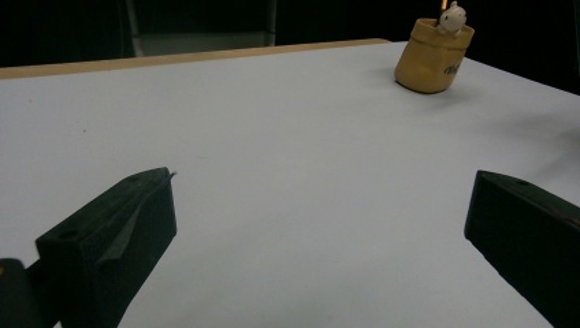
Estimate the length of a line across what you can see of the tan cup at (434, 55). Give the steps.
True size ≈ 7.0 cm
Opposite edges: (407, 44), (459, 66)
Size in pixels = sqrt((459 - 407)^2 + (66 - 44)^2) = 56 px
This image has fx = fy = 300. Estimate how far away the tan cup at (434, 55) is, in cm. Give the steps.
Distance from the camera = focal length * true size / size in pixels = 300 * 7.0 / 56 = 37.5 cm
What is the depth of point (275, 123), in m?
0.28
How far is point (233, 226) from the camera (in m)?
0.18
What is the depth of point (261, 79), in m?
0.37
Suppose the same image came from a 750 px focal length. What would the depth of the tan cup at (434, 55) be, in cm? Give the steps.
Distance from the camera = focal length * true size / size in pixels = 750 * 7.0 / 56 = 93.8 cm
